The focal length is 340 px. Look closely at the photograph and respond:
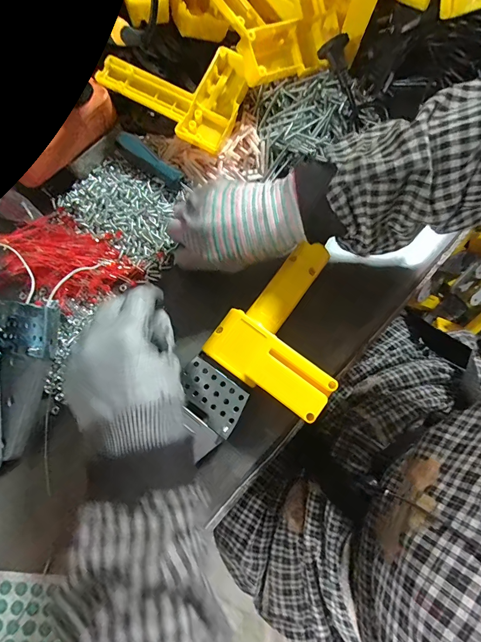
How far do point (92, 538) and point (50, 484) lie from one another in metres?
0.154

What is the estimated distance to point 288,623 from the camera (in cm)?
40.8

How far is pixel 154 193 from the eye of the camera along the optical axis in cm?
37.8

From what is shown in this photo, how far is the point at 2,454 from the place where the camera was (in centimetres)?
29.4

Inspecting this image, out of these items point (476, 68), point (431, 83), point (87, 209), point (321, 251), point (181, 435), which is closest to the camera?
point (181, 435)

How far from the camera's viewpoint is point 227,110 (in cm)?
39.5

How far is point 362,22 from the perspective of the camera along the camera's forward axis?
37.2 centimetres

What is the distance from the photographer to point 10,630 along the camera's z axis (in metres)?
0.276

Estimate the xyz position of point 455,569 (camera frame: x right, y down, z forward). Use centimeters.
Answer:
(11.1, 12.8, 17.7)

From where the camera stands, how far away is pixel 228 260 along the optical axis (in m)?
0.294

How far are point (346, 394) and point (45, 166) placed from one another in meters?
0.460

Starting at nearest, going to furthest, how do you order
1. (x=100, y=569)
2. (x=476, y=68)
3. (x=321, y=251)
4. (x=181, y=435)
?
1. (x=100, y=569)
2. (x=181, y=435)
3. (x=321, y=251)
4. (x=476, y=68)

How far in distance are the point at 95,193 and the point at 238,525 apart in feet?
1.373

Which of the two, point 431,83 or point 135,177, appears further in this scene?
point 431,83

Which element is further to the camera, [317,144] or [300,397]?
[317,144]

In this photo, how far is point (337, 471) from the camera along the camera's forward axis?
1.204 feet

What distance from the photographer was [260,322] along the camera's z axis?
0.987 ft

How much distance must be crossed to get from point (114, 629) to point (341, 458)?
0.261 metres

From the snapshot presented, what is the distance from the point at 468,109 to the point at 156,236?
0.937ft

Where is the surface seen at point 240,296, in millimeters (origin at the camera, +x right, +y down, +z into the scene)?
(0, -39, 548)

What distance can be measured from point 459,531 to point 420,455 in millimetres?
70

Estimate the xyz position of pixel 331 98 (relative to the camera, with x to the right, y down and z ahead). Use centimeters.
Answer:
(10.8, -26.2, 40.3)

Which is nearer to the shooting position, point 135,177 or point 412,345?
point 135,177
